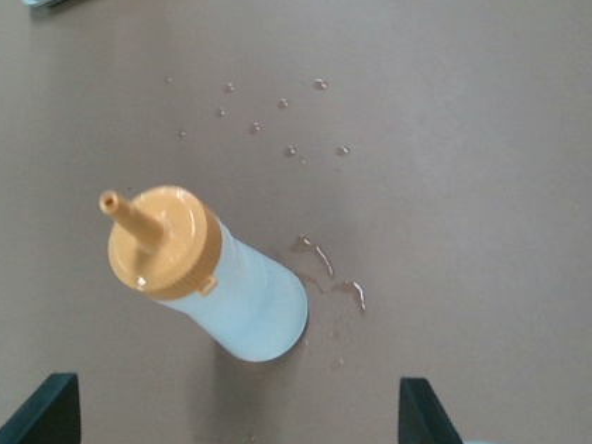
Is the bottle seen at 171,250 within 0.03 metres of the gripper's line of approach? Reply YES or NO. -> NO
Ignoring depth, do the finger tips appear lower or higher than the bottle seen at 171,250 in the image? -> lower
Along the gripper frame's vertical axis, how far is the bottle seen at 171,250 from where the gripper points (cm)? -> up 2 centimetres
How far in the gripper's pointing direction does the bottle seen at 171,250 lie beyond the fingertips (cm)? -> 9 centimetres
